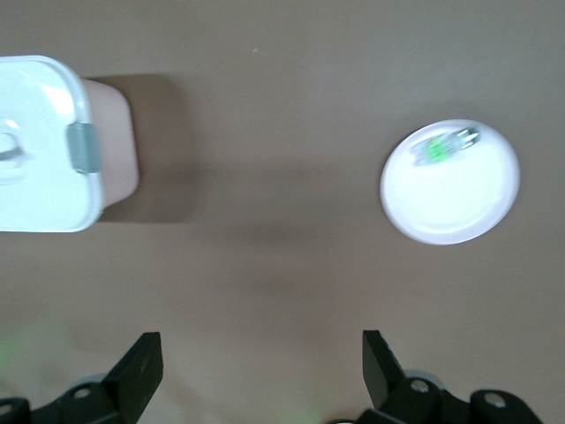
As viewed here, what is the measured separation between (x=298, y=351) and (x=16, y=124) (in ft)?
1.89

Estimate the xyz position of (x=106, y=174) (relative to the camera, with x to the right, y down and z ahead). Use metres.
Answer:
(-0.266, -0.058, 0.507)

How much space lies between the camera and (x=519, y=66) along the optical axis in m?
0.46

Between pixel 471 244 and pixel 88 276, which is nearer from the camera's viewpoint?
pixel 471 244

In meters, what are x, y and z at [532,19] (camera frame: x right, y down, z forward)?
(0.327, -0.255, 0.447)

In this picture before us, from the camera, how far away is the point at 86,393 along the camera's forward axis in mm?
103

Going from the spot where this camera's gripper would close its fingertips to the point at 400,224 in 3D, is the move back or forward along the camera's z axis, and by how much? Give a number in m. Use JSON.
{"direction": "forward", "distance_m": 0.370}

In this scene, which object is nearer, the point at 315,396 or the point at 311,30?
the point at 311,30

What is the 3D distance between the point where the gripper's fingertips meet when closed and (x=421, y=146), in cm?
42.0

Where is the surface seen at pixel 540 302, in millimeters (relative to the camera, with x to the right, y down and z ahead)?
(403, 140, 532)

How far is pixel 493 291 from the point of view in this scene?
543 millimetres

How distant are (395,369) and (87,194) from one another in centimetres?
47.6

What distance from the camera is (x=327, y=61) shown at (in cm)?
50.9

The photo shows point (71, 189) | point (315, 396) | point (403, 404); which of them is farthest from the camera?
point (315, 396)

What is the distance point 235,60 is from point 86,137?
24.8 cm

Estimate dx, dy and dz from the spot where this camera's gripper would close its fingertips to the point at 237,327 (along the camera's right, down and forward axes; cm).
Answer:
(-7.9, 15.9, 49.1)

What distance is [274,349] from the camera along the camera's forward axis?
651mm

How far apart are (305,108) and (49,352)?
786 mm

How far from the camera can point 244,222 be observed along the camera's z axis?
59.9 cm

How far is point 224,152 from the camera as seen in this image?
57.5cm

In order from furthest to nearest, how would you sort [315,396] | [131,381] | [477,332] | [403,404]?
1. [315,396]
2. [477,332]
3. [131,381]
4. [403,404]

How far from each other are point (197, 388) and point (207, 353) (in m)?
0.09

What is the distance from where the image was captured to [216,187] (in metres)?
0.59

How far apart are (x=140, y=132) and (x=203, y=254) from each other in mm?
244

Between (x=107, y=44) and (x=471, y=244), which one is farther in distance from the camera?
(x=107, y=44)

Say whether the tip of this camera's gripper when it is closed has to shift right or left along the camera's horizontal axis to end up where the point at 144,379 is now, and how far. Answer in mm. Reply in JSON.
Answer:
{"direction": "left", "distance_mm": 43}

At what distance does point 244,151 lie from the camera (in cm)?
56.8
